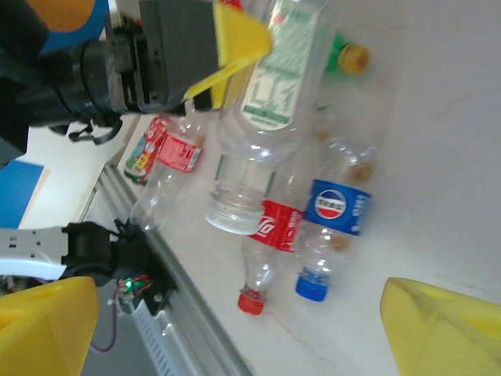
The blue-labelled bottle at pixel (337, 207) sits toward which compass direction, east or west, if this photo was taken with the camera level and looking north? east
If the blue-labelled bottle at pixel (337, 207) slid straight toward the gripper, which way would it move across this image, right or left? left
